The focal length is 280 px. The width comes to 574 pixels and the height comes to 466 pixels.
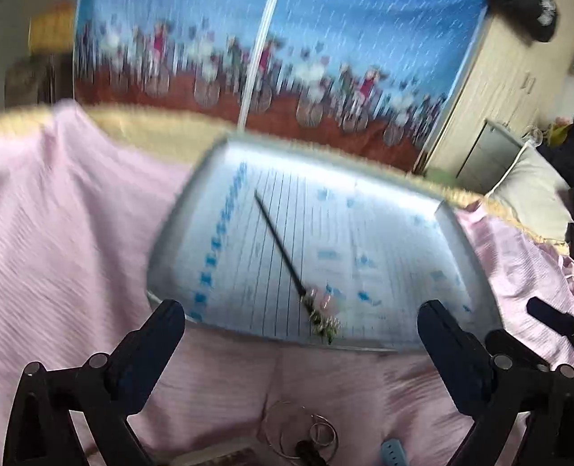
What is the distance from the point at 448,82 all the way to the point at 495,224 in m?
0.716

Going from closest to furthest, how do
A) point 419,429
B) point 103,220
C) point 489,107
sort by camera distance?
1. point 419,429
2. point 103,220
3. point 489,107

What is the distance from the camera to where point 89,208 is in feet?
0.675

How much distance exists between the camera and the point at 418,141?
3.356 ft

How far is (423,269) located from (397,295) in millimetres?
64

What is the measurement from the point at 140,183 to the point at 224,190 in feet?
0.320

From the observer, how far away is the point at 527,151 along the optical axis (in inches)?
26.30

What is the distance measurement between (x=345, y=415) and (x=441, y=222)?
31.8 centimetres

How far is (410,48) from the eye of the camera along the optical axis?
708 mm

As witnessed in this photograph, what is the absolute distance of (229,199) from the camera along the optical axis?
0.298m

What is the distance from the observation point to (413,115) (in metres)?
0.918

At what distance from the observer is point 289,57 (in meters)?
0.742

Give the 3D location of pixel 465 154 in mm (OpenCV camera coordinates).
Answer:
(853, -372, 1082)

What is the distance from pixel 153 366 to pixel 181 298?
140 mm

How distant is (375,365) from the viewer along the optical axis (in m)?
0.204

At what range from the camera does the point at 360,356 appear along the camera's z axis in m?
0.208

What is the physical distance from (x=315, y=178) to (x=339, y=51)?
641 millimetres

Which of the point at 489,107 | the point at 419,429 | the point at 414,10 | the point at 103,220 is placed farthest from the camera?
the point at 489,107

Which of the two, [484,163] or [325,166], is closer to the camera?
[325,166]

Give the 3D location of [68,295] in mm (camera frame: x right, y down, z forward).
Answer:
(-168, 49, 158)

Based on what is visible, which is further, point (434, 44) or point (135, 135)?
point (434, 44)

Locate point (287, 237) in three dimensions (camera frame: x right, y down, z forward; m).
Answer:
(0.000, 0.004, 0.282)
